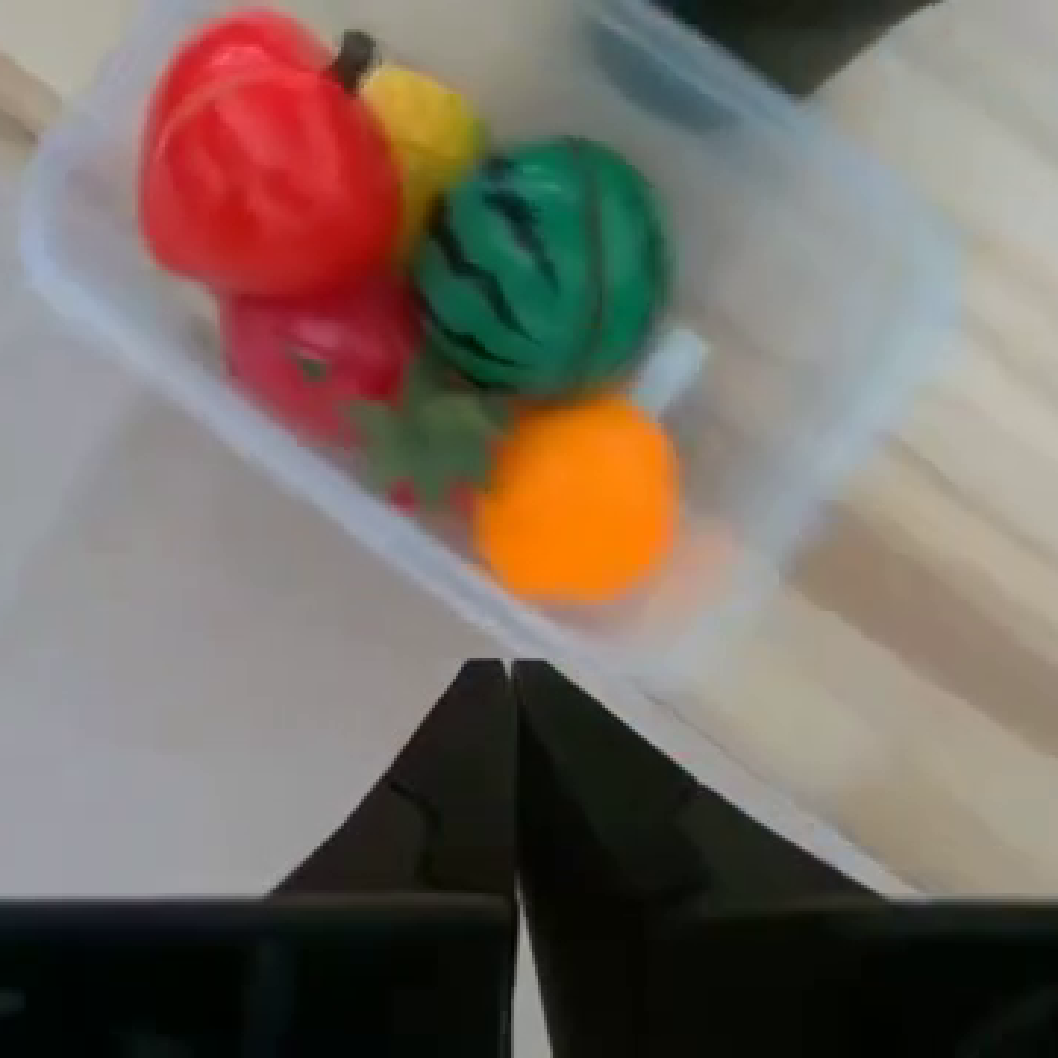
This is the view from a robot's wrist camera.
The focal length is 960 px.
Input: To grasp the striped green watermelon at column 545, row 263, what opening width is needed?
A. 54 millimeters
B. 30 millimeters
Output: A.
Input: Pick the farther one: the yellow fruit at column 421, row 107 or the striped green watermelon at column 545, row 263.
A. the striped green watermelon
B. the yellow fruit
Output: B.
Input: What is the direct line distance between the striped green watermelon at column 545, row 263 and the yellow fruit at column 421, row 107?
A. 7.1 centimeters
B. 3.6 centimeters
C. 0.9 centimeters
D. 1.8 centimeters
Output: A.
